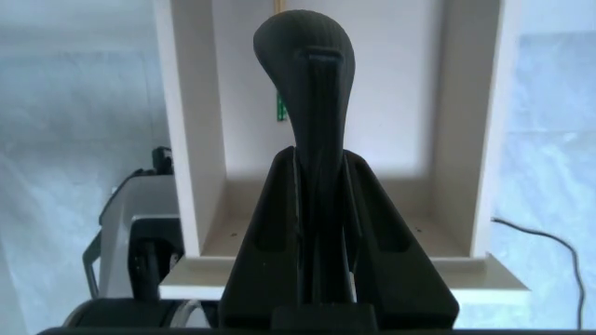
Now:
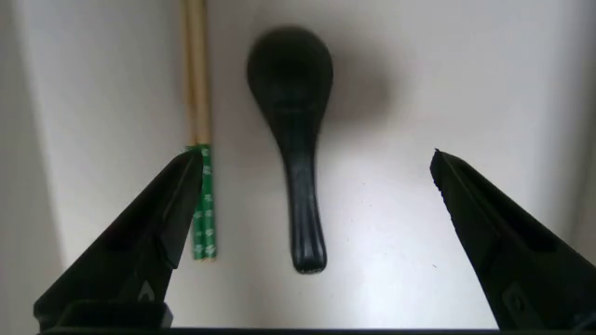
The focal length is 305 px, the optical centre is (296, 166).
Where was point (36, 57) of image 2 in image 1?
[219, 34]
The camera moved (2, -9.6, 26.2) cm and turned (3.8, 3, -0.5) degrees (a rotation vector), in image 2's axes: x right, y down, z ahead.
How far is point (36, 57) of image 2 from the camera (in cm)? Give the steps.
Match in image 1: (219, 34)
Lens distortion: small
Corrected for the turn = (219, 34) rotated by (-3.8, -3, 0.5) degrees = (205, 55)
Parallax in x = 205 − 36 = 169 px
Pixels from centre = 205 − 296 = -91 px
Depth = (focal length × move right − pixels from centre × move ahead) / parallax = (305 × 2 − (-91) × 26.2) / 169 = (610 − (-2384.2)) / 169 = 2994.2 / 169 = 17.7 cm
